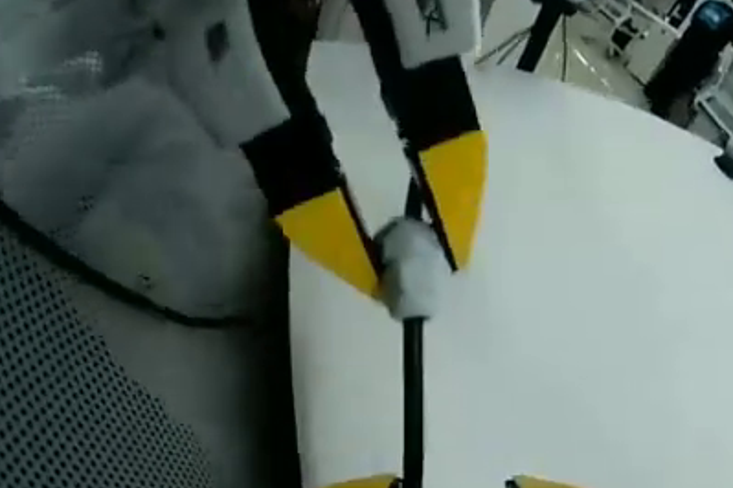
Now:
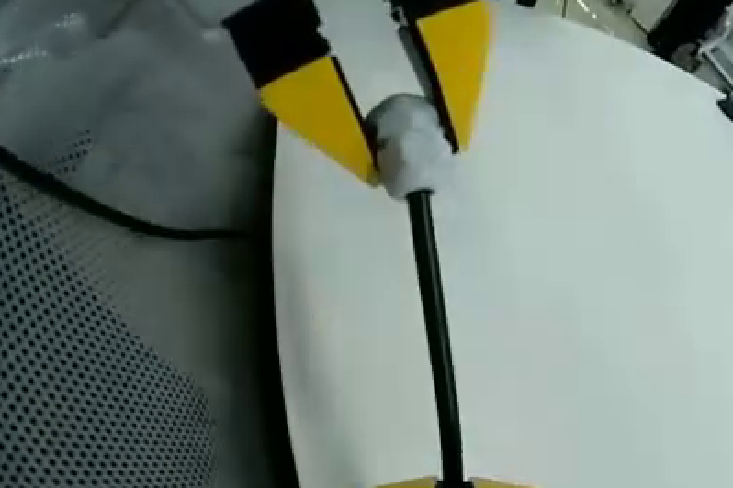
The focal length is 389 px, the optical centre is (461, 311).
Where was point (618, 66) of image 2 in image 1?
[617, 133]
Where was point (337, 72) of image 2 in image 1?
[349, 198]
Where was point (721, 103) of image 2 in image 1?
[718, 160]
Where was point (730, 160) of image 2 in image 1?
[727, 220]
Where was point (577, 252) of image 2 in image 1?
[577, 332]
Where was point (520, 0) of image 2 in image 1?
[521, 65]
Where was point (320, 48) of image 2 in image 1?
[333, 174]
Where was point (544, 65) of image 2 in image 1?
[545, 137]
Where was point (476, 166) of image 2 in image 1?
[480, 249]
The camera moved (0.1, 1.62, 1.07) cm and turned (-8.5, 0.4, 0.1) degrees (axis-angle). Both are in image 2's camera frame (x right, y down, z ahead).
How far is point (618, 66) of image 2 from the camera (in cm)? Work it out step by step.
Same point in image 1: (617, 133)
Lens distortion: too large to triangulate
Estimated depth ≈ 44.2 cm
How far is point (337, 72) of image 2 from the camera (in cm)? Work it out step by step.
Same point in image 1: (349, 198)
Lens distortion: too large to triangulate
Estimated depth ≈ 8.1 cm
